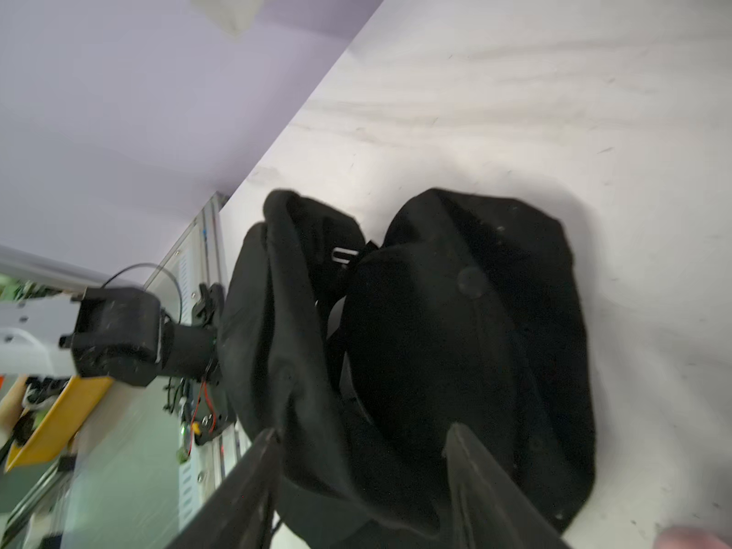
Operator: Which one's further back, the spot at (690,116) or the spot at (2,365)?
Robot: the spot at (2,365)
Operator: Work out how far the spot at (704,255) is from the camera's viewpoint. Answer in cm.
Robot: approx. 16.7 centimetres
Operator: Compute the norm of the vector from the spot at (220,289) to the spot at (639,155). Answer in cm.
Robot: approx. 48.2 centimetres
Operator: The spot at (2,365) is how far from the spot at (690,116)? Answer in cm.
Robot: approx. 56.0 centimetres
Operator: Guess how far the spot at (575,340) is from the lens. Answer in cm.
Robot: approx. 17.3 centimetres
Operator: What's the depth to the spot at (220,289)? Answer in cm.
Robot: approx. 46.1 centimetres
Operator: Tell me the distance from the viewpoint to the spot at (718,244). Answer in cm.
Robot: approx. 16.5 centimetres
